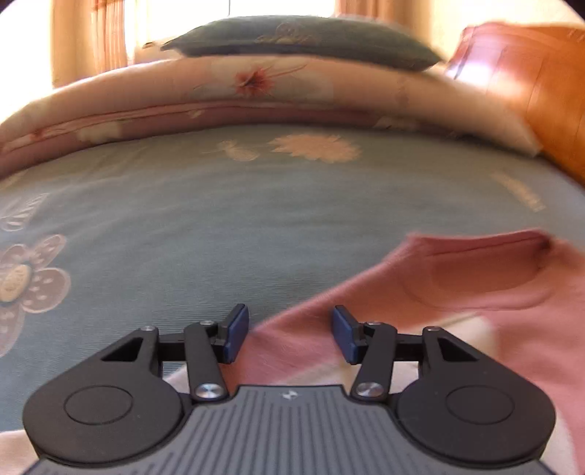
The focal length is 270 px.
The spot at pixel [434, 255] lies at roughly 16.9 centimetres from the camera.
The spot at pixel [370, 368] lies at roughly 7.1 centimetres from the camera.
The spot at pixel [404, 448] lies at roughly 4.0 centimetres from the camera.
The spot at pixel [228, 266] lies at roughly 18.9 centimetres from the camera.
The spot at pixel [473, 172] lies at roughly 38.7 centimetres from the camera.
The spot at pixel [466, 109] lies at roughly 51.9 centimetres from the camera.
